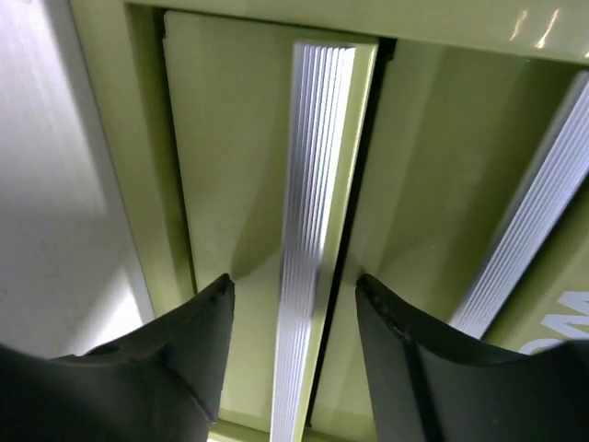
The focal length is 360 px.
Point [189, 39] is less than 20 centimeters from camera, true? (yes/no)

yes

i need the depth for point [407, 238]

11.9 centimeters

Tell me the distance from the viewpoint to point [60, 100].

9.3 centimeters

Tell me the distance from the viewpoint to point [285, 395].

17.3 centimeters

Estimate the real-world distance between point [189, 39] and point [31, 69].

3.7 centimeters

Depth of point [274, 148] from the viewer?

10.6 centimeters

